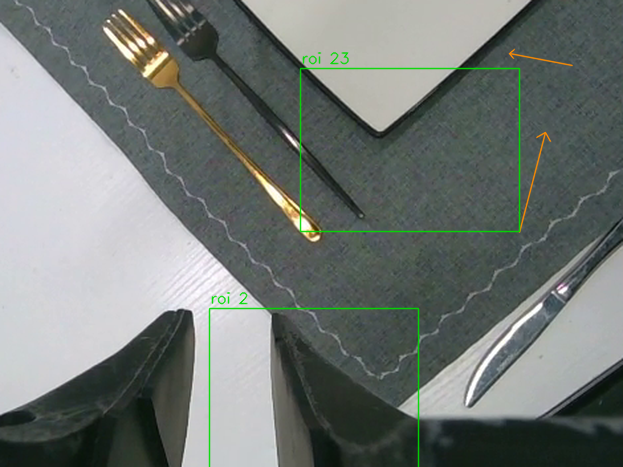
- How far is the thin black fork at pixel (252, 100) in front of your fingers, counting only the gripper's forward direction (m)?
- About 0.231 m
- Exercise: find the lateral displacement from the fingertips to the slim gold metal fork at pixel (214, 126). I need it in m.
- Left by 0.021 m
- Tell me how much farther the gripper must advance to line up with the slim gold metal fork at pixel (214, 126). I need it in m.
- About 0.223 m
